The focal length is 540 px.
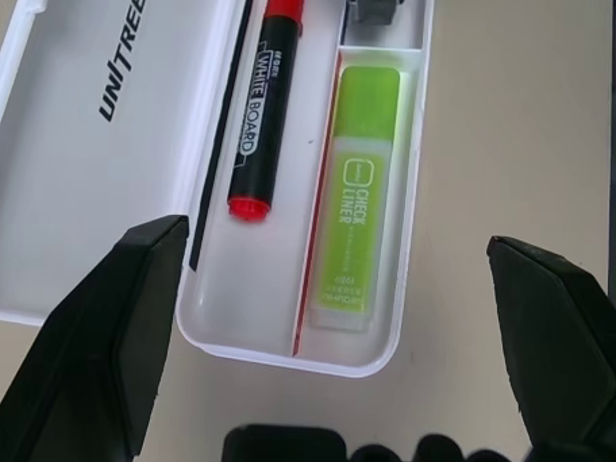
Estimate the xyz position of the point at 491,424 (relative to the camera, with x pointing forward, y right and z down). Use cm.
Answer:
(19.2, 6.6, 6.9)

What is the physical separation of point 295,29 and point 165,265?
0.554 ft

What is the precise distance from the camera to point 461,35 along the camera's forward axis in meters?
0.240

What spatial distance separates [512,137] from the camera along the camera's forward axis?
223 millimetres

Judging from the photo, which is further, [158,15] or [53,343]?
[158,15]

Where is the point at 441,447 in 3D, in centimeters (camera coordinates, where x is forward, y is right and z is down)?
(6.3, 1.6, 2.6)

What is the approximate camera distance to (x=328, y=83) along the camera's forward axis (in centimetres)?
23.8

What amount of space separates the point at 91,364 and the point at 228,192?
148mm

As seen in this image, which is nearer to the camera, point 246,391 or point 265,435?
point 265,435

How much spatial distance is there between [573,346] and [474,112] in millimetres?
160

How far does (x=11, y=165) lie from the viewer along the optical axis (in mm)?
154

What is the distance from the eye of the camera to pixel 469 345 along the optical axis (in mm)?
201

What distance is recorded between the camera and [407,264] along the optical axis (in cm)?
21.3

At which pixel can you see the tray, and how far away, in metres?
(277, 345), 0.208 metres

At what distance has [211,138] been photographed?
23.1cm

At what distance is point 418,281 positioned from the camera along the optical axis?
211 millimetres

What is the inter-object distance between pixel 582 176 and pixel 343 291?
4.19 inches

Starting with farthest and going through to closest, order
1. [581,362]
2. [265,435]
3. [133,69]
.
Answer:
[133,69]
[581,362]
[265,435]
